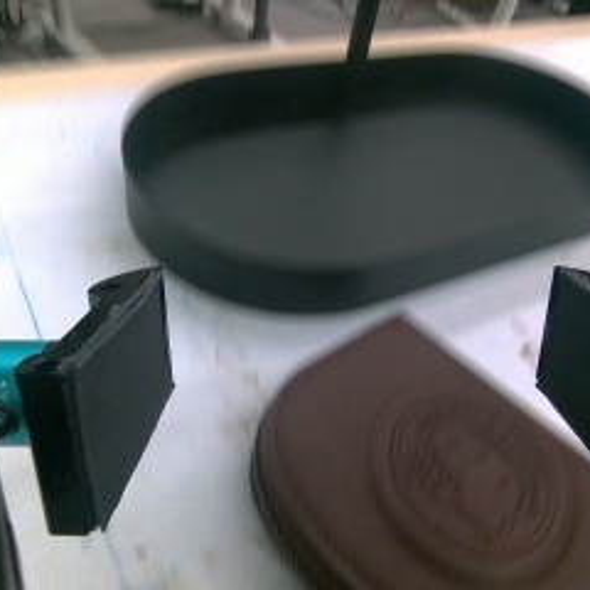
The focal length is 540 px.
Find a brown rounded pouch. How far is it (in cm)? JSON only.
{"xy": [421, 490], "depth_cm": 14.4}
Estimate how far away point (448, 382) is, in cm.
17.1
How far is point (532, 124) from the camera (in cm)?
35.6
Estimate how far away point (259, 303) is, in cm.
20.9
